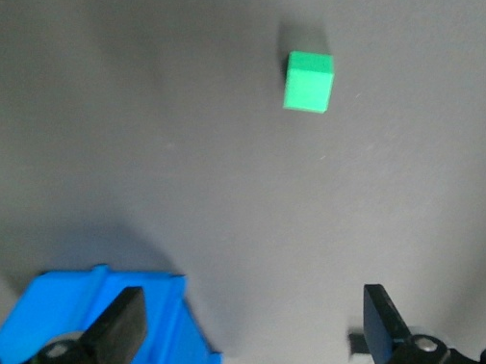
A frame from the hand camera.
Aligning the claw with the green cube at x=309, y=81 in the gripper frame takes 3.4 cm to the right and 12.0 cm up.
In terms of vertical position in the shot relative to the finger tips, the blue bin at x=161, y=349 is further down.
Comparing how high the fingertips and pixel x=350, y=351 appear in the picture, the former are higher.
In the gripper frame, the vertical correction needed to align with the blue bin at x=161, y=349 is 19.1 cm down.
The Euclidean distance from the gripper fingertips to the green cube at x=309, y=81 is 19.4 cm.
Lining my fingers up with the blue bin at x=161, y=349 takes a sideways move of 13.9 cm to the left.
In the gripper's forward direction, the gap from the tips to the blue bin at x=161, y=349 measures 28.8 cm.
